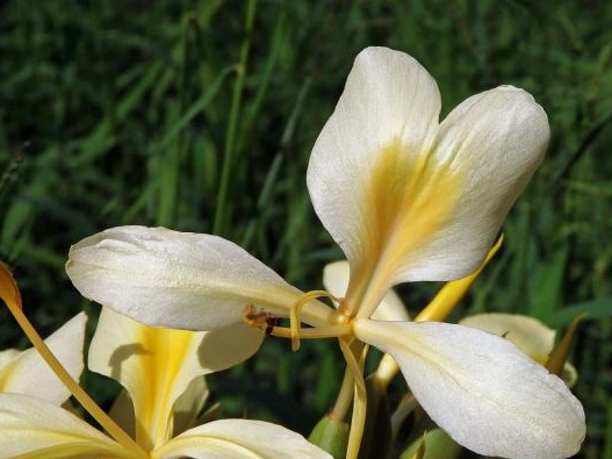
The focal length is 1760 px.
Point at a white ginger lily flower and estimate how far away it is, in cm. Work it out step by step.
Location: (387, 243)
Opposite edges: (73, 246), (578, 403)
Apparent size = √((578 − 73)² + (403 − 246)²) = 529 px
True size ≈ 8.8 cm
Distance = focal length × true size / apparent size = 1760 × 8.8 / 529 = 29.3 cm
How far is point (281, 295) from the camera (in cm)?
29.9
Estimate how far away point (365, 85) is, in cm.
29.3
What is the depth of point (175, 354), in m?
0.324
